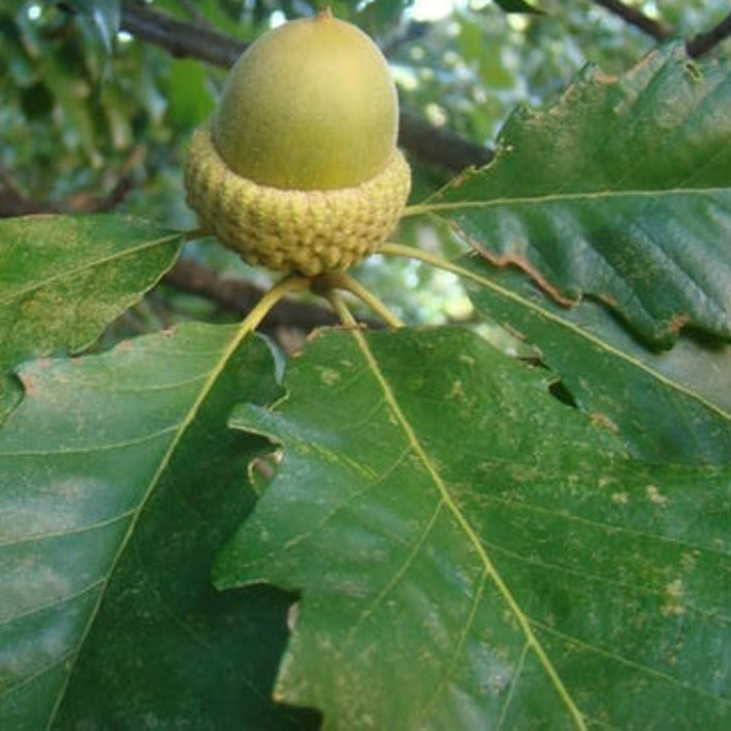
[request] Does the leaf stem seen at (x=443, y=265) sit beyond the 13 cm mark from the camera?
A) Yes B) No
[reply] A
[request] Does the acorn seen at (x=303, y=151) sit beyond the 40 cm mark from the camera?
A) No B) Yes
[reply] A
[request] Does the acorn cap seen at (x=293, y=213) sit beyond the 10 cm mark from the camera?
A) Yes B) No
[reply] A
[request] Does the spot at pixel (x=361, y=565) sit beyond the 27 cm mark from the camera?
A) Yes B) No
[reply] B
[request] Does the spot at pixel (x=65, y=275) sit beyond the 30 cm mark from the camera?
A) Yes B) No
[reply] B
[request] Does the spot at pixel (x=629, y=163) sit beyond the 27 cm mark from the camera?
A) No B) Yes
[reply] A
